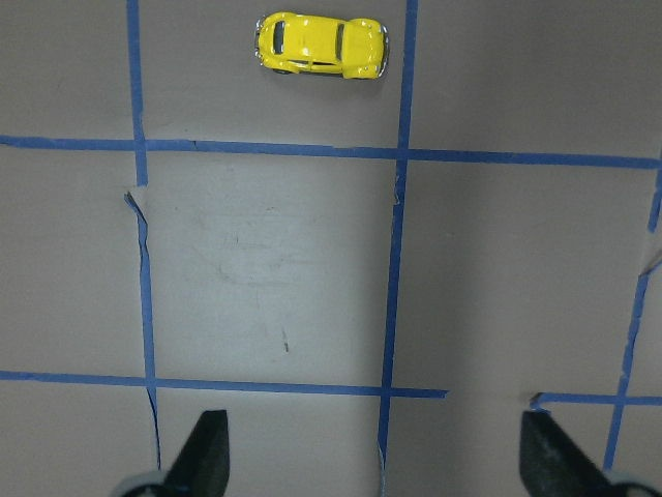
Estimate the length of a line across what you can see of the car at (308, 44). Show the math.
Actual size ≈ 11.2 cm
Edges: (255, 40), (388, 50)
Size in pixels = sqrt((388 - 255)^2 + (50 - 40)^2) = 133 px
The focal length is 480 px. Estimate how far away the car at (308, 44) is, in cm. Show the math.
Distance = focal length * actual size / size in pixels = 480 * 11.2 / 133 = 40.4 cm
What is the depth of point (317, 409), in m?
0.505
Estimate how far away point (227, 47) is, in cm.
42.1
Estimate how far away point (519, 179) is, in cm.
44.6
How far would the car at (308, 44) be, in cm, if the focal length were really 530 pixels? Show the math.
Distance = focal length * actual size / size in pixels = 530 * 11.2 / 133 = 44.6 cm
